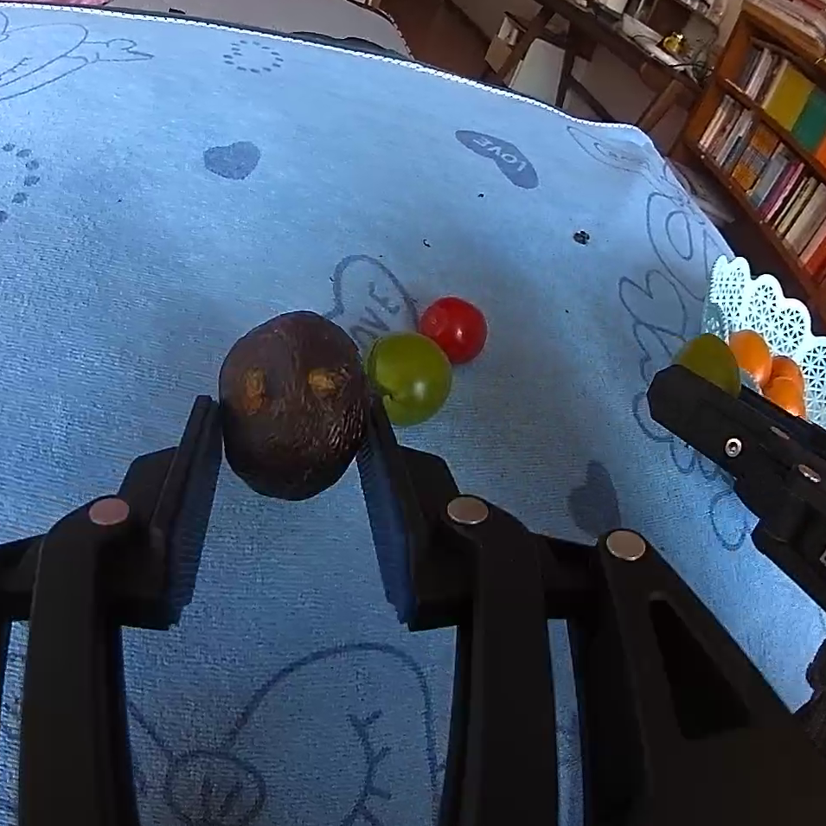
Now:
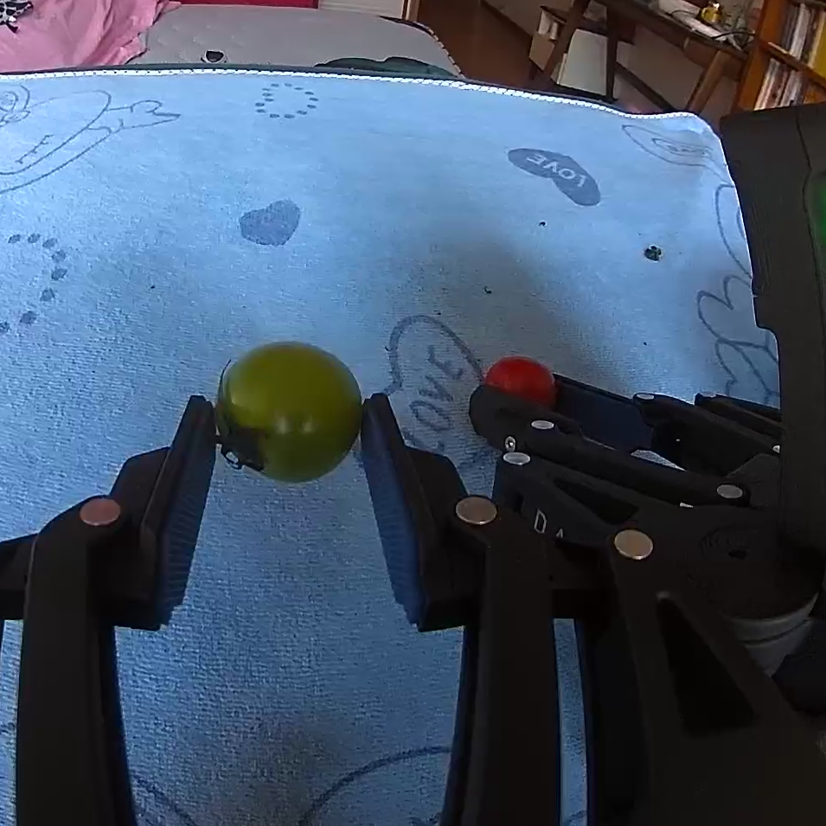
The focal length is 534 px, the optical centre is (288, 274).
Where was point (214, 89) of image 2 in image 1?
[187, 37]
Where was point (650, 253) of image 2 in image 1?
[579, 237]
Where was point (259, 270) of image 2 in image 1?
[219, 198]
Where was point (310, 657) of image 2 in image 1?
[253, 544]
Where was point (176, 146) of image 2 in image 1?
[149, 82]
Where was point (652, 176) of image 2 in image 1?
[589, 173]
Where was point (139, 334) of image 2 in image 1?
[106, 240]
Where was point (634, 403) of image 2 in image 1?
moved
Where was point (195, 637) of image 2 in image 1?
hidden
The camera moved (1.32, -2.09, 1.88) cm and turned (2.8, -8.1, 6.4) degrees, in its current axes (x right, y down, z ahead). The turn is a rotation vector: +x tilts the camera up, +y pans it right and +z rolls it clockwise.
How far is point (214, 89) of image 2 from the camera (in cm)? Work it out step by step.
In image 1: (187, 37)
Lens distortion: too large to triangulate
Depth by eye: about 40.9 cm
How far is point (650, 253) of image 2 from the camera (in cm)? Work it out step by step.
In image 1: (579, 237)
Lens distortion: too large to triangulate
Depth by eye: about 27.2 cm
